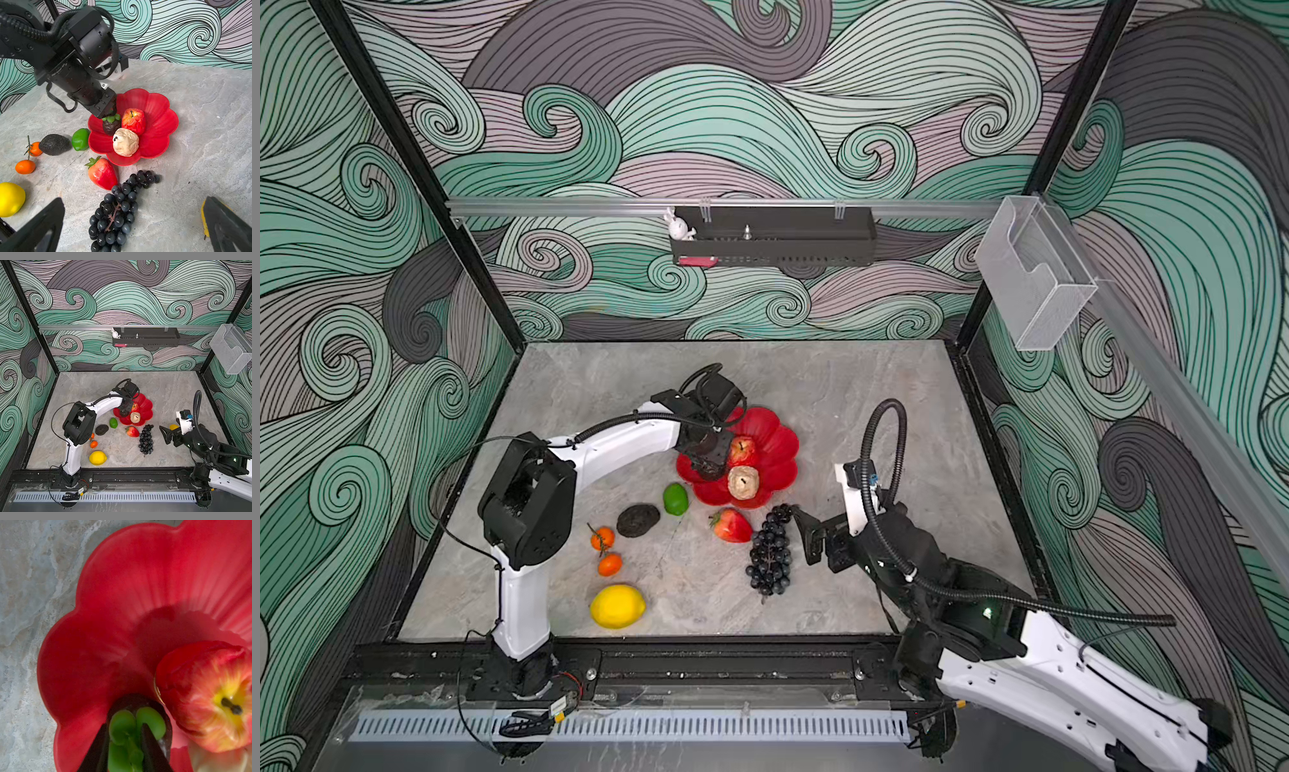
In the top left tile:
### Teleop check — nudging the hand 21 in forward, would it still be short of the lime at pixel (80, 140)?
No

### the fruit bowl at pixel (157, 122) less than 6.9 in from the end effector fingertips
No

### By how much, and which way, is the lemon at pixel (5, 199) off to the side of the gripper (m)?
Left by 0.282 m

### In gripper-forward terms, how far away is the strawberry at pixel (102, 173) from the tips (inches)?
7.1 in

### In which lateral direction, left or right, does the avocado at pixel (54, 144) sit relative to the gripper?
Left

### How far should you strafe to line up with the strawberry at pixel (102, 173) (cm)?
Left by 6.9 cm

